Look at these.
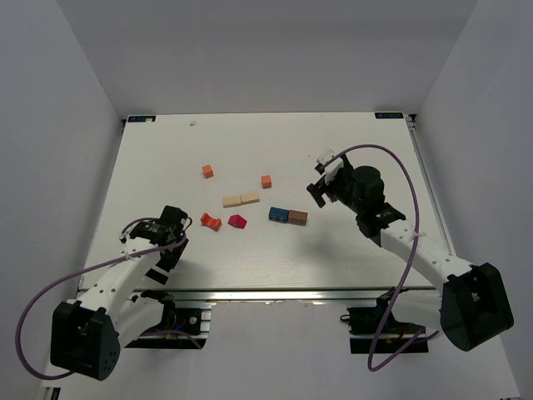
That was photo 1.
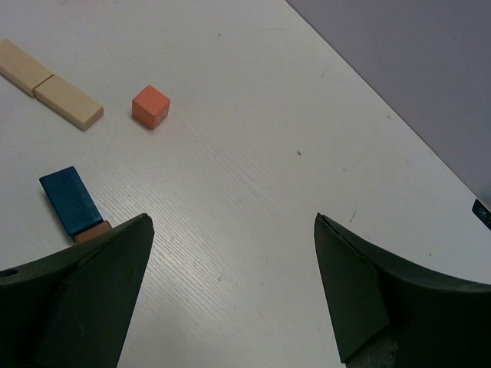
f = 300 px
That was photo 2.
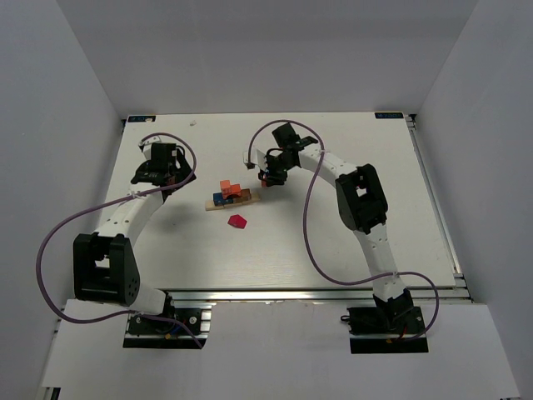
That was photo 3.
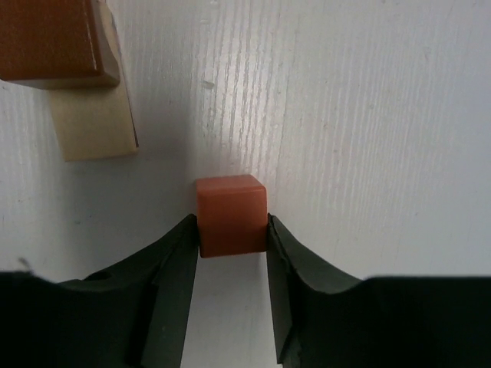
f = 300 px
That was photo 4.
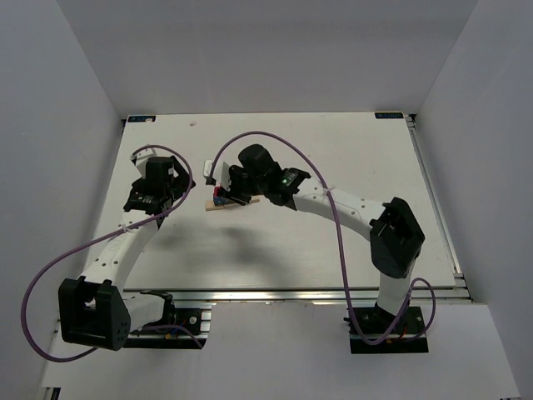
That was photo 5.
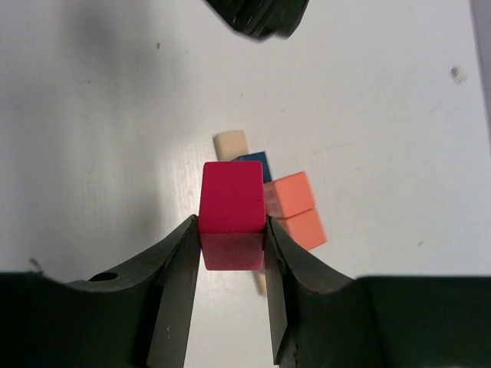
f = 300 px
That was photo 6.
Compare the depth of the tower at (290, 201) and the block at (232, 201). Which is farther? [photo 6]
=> The tower
